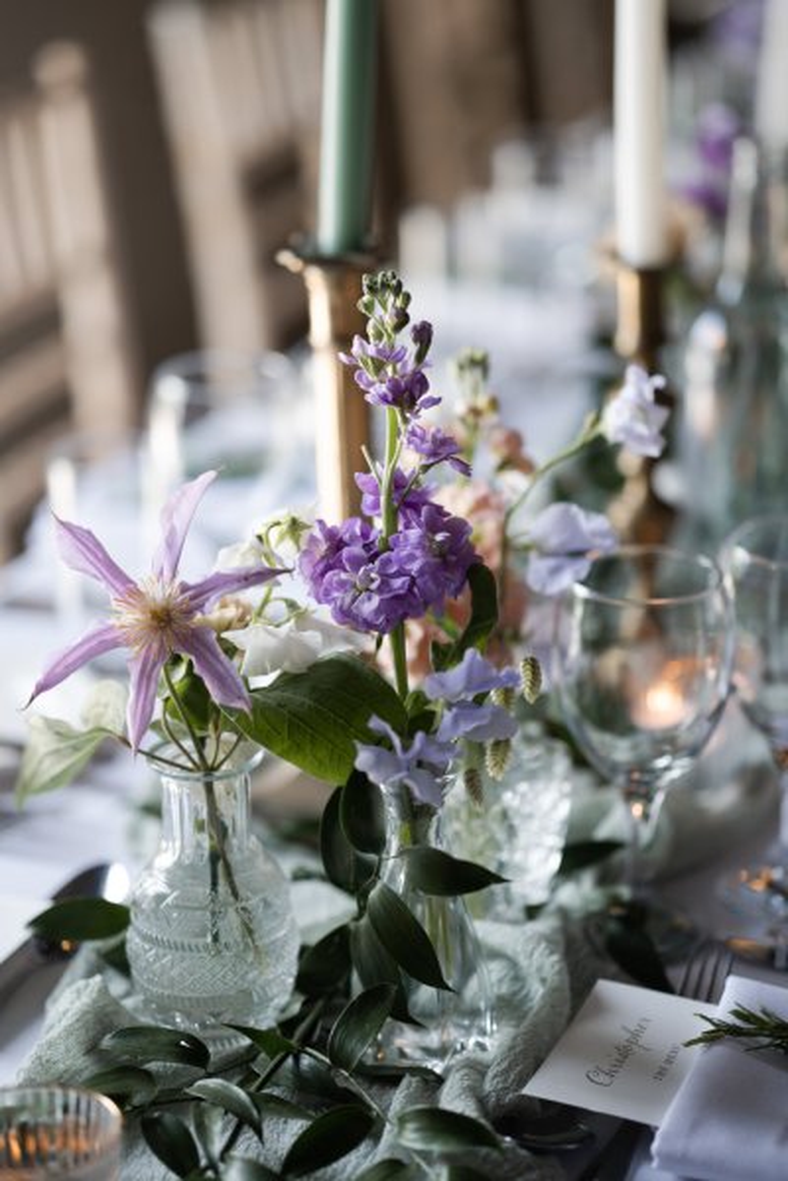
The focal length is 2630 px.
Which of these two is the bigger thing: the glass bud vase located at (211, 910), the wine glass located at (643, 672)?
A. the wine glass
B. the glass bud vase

A.

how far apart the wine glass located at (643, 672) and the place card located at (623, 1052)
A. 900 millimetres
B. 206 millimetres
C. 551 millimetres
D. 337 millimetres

B.

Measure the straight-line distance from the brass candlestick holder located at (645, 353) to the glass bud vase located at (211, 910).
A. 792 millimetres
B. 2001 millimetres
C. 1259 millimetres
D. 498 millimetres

D.

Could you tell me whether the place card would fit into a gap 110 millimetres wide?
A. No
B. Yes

B.

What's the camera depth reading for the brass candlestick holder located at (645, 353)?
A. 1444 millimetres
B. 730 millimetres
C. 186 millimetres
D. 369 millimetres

A.

